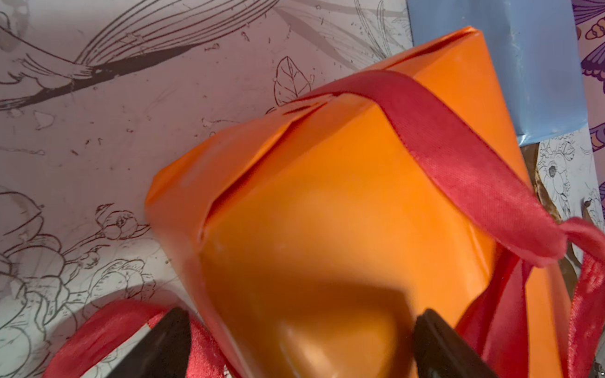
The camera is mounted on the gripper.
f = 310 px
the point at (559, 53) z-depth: 24.8 cm
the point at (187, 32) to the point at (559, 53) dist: 29.1 cm
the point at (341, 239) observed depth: 8.4 cm
